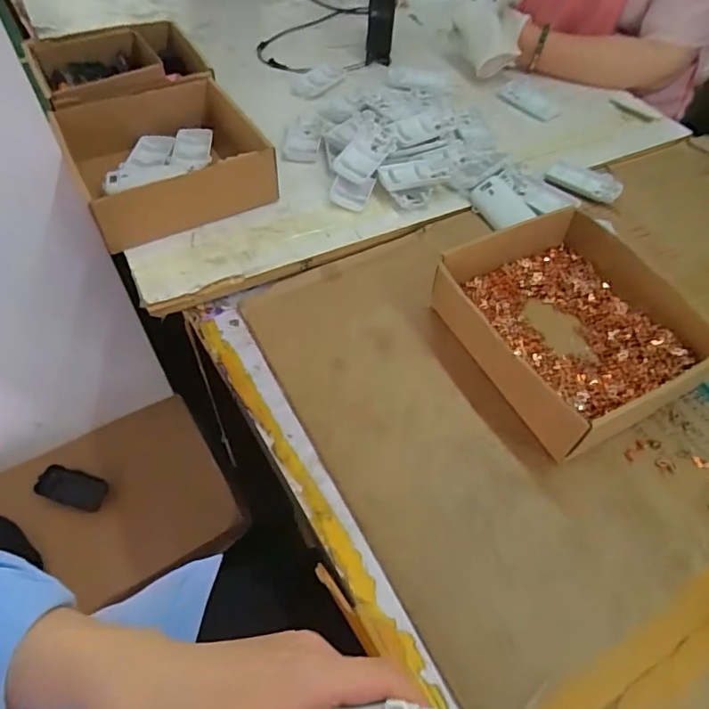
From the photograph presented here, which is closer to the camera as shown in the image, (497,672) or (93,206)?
(497,672)

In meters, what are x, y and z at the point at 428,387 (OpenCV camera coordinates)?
(0.071, 0.032, 0.493)

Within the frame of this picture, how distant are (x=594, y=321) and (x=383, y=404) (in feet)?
0.775

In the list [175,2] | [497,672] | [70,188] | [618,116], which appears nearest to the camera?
[497,672]

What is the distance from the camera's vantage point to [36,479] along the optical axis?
0.805 m

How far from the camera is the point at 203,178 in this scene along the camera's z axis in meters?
0.536

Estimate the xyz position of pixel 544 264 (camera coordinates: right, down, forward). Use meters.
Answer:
(0.205, -0.096, 0.559)

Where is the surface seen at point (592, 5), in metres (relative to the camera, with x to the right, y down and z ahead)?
(0.393, -0.576, 0.857)

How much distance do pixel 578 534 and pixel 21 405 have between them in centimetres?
74.9

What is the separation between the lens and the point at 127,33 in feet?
2.303

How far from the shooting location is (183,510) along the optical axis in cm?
81.7

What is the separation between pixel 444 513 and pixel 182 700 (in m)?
0.238

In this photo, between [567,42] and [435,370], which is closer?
[435,370]

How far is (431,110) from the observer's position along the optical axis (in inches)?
27.44

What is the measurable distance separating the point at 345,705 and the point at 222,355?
1.128ft

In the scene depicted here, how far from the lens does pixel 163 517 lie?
0.811 meters

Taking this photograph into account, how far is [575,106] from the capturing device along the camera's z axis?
78.0 cm

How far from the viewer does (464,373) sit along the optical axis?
505mm

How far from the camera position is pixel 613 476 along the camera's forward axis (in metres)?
0.439

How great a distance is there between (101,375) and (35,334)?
4.59 inches

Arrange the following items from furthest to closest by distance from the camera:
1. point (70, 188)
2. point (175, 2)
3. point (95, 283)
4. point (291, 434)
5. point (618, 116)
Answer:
point (175, 2) > point (618, 116) > point (95, 283) > point (70, 188) > point (291, 434)

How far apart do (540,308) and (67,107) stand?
0.583 meters

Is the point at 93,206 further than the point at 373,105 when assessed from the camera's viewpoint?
No
